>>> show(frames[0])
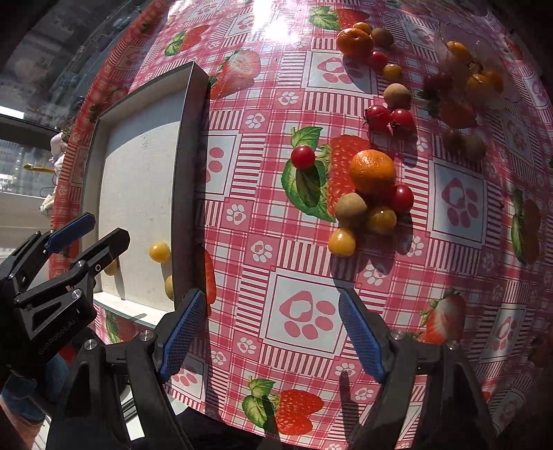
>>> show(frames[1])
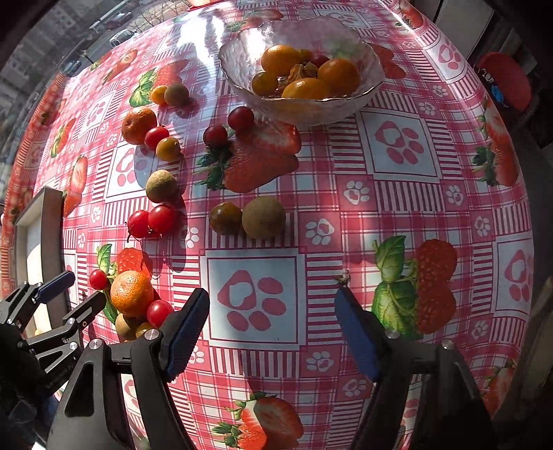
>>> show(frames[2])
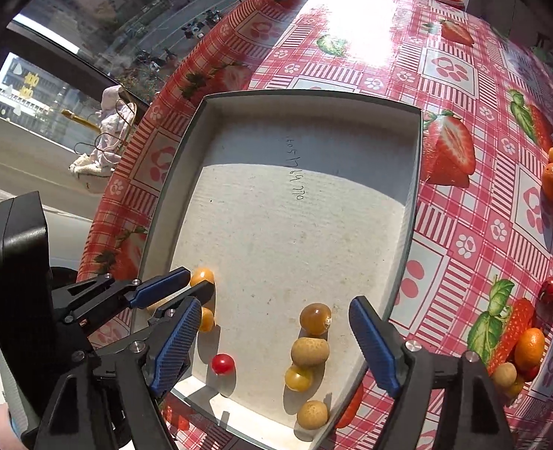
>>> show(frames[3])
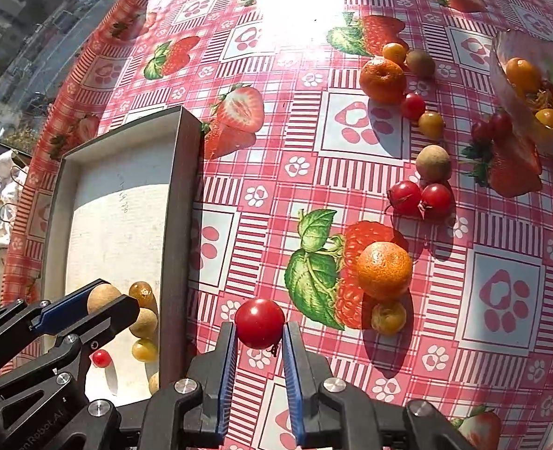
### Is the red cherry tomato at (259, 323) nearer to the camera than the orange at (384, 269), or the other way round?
Closer: the red cherry tomato

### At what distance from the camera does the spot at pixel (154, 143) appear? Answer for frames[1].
Approximately 0.15 m.

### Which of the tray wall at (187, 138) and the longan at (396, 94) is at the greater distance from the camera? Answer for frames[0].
I think the tray wall.

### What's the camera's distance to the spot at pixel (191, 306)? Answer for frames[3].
About 0.23 m from the camera.

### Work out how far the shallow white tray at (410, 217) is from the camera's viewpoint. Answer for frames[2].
Roughly 0.13 m from the viewpoint.

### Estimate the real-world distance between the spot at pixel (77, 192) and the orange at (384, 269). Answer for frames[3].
~0.36 m

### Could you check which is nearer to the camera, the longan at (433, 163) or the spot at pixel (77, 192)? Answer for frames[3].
It looks like the longan at (433, 163) is nearer.

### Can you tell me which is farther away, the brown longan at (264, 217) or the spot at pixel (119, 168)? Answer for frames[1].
My answer is the spot at pixel (119, 168).

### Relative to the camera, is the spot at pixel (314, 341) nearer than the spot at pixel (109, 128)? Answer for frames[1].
yes

